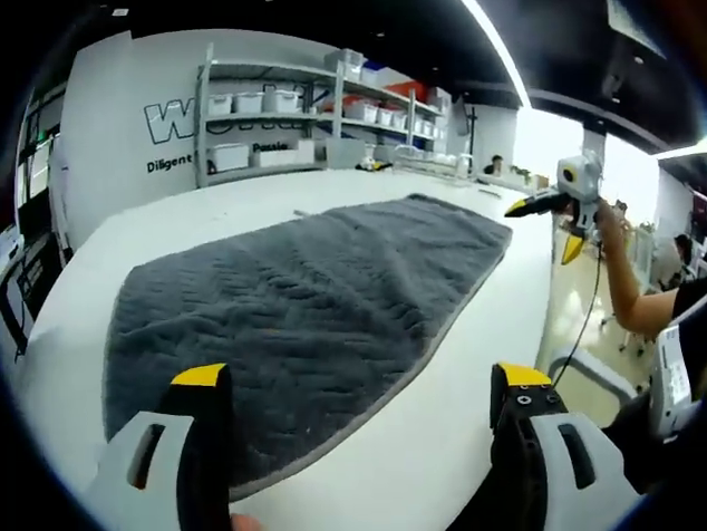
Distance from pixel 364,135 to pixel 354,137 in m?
0.22 m
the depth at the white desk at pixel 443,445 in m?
0.10 m
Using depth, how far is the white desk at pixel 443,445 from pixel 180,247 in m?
0.42 m
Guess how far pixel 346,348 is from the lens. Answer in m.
0.16 m
